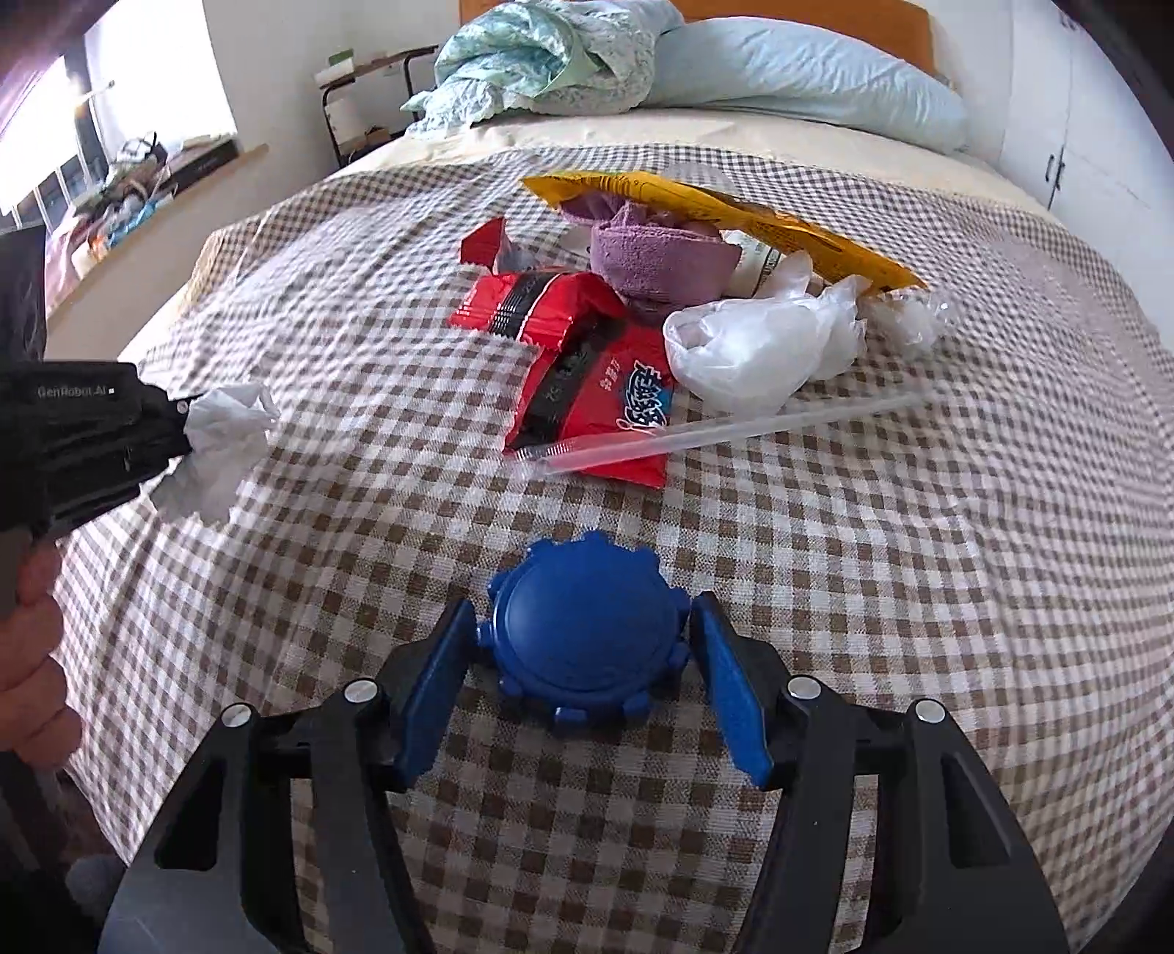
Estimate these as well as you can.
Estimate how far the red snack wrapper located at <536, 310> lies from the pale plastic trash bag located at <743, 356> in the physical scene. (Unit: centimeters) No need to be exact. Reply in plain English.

Straight-line distance, the pale plastic trash bag located at <743, 356> to the red snack wrapper located at <536, 310>: 8 cm.

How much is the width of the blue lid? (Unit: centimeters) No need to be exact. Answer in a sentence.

The blue lid is roughly 5 cm across.

